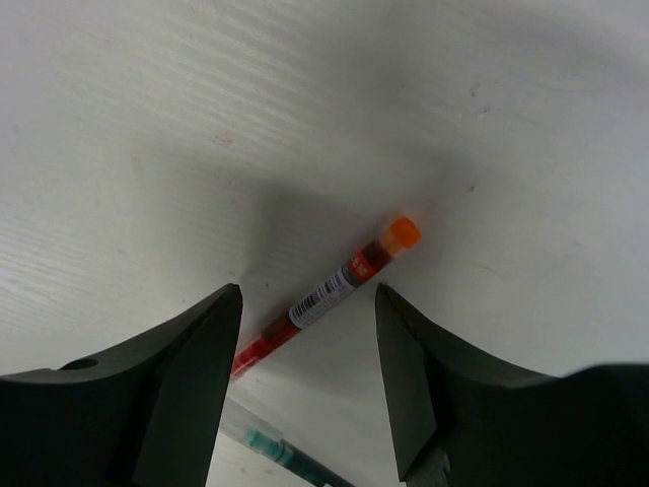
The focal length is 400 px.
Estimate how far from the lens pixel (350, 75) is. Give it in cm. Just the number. 10.7
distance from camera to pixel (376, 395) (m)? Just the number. 0.183
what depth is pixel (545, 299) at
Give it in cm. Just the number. 14.1
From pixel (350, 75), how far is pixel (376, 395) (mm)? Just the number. 138
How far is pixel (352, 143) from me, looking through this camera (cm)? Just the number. 11.7
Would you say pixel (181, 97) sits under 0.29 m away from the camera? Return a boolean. True
